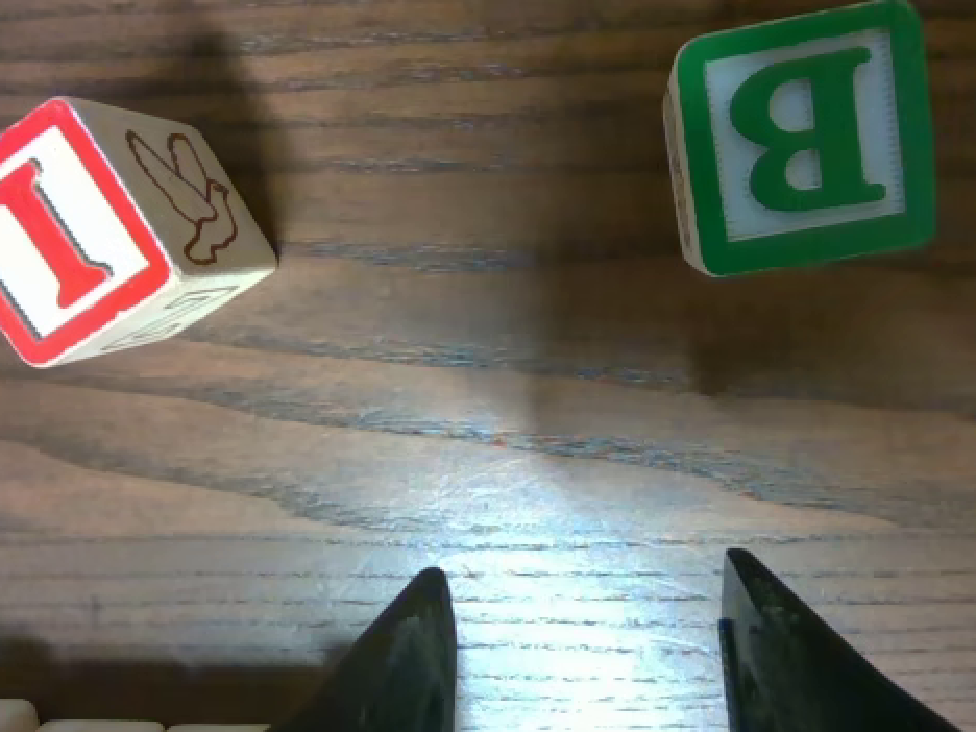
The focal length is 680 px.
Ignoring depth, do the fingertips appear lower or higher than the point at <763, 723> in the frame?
In the frame, the fingertips appear higher than the point at <763, 723>.
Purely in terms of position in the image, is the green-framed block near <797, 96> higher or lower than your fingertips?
The green-framed block near <797, 96> is higher in the image.
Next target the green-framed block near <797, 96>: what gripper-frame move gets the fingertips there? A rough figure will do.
3 cm to the right, 7 cm up and 2 cm forward.
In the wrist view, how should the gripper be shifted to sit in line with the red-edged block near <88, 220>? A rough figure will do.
Correction is 7 cm to the left and 5 cm up.
